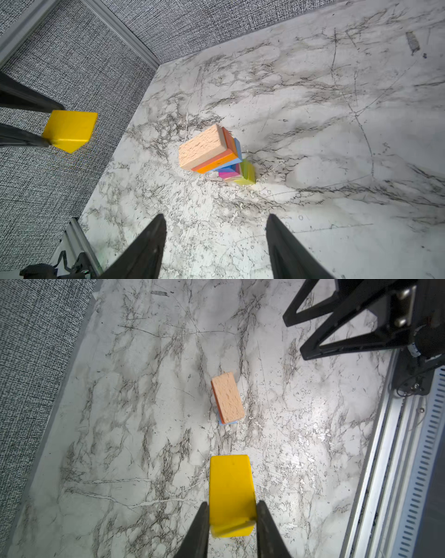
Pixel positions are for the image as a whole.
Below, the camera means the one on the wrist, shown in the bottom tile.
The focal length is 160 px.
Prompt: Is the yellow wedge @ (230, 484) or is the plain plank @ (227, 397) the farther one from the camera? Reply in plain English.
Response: I think the plain plank.

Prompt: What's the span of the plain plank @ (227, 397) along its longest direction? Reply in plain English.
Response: About 6.1cm.

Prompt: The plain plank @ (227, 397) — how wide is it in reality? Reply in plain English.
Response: Approximately 3.1cm.

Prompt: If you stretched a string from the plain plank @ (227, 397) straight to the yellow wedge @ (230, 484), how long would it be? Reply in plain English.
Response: Around 12.3cm, point to point.

